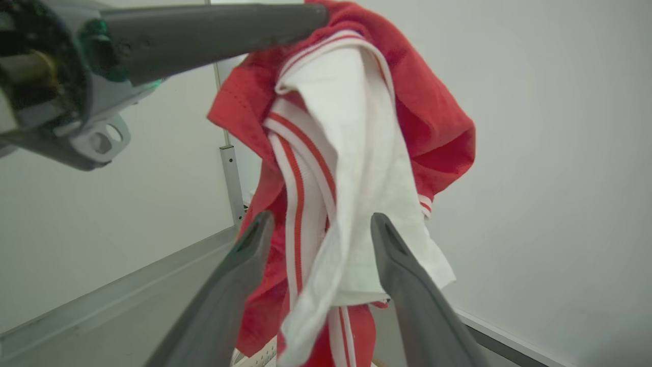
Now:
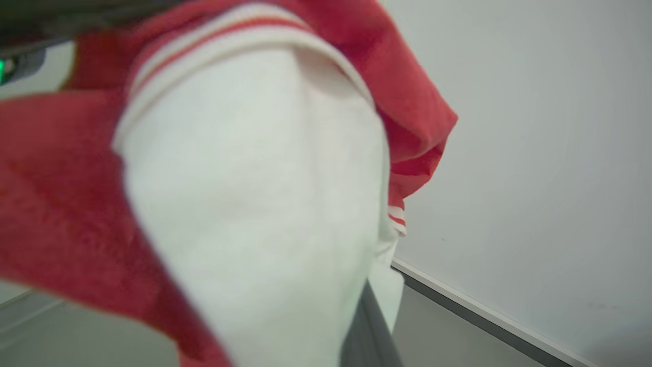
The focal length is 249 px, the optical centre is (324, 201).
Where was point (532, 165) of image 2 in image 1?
[501, 193]
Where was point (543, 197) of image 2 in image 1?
[514, 220]
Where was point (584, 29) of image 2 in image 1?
[528, 82]
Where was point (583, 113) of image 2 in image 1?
[537, 148]
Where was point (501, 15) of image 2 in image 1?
[462, 72]
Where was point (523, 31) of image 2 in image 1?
[481, 85]
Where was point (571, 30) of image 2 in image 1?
[518, 83]
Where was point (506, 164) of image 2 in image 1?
[479, 192]
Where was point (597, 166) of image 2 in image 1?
[555, 192]
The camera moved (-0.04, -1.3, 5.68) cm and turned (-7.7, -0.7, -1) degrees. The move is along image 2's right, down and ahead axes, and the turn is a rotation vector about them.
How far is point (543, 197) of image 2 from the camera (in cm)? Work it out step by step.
Match in image 1: (514, 220)
Lens distortion: too large to triangulate
Depth ≈ 41.5 cm
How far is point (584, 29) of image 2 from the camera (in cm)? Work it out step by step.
Match in image 1: (528, 82)
Lens distortion: too large to triangulate
Depth ≈ 30.0 cm
